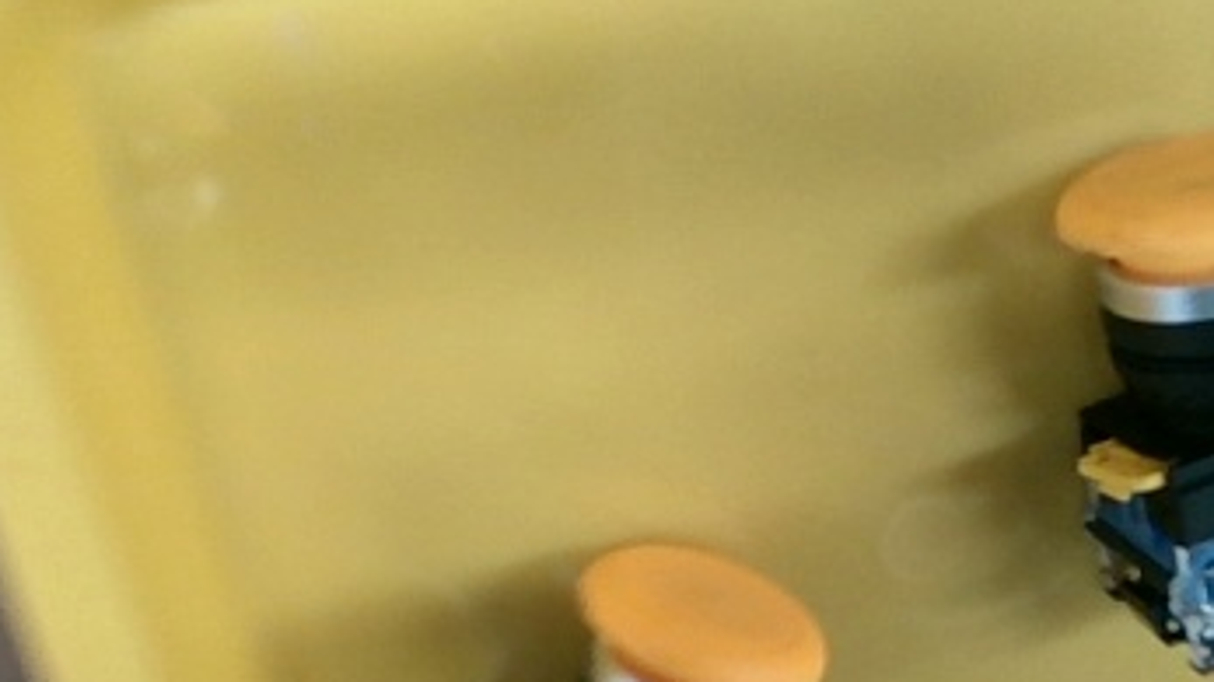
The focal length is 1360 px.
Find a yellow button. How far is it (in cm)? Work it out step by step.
Pixel: (690, 620)
Edge pixels: (578, 586), (824, 668)
Apparent size = √((824 − 578)² + (668 − 586)²) = 259 px
Actual size ≈ 3.9 cm
Depth = focal length × actual size / apparent size = 1360 × 3.9 / 259 = 20.5 cm
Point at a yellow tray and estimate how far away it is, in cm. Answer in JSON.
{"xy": [428, 159], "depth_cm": 19.6}
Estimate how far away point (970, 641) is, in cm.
23.9
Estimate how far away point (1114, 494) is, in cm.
20.9
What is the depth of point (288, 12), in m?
0.186
